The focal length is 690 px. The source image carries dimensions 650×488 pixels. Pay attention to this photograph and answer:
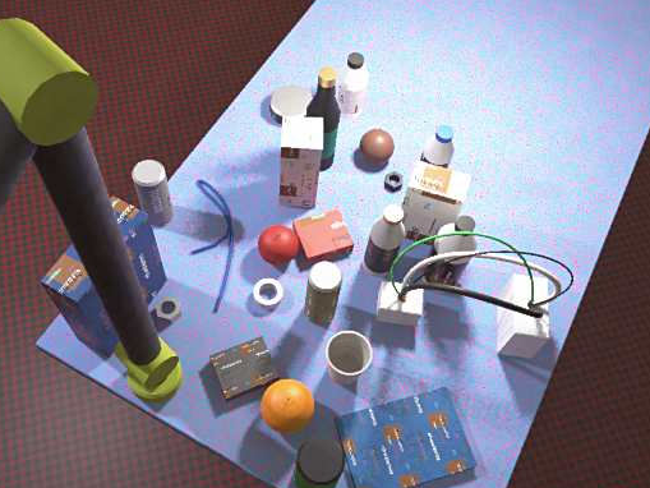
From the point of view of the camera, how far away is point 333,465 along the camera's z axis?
916mm

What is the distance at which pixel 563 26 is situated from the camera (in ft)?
5.05

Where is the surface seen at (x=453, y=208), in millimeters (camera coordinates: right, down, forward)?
(210, -57, 1123)

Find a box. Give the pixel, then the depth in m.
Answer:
[300,160], 1.134 m

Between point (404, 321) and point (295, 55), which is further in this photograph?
point (295, 55)

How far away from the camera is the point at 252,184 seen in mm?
1273

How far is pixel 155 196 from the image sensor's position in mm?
1127

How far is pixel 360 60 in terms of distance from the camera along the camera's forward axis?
1.26 metres

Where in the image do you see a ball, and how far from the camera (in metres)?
[377,146], 1.263 metres

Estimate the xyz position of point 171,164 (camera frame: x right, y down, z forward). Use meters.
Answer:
(-0.478, -0.249, 2.132)

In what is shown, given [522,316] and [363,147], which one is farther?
[363,147]

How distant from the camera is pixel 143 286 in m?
1.08

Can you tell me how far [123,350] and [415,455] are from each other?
462 millimetres

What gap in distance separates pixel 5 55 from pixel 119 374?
70.4 cm

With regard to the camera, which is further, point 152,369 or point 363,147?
point 363,147

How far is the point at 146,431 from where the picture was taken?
172.7cm

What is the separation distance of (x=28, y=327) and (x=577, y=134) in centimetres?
145.2

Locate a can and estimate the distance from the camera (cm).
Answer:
(322,293), 103.5 cm

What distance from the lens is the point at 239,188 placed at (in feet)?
4.16

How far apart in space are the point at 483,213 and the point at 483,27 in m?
0.49
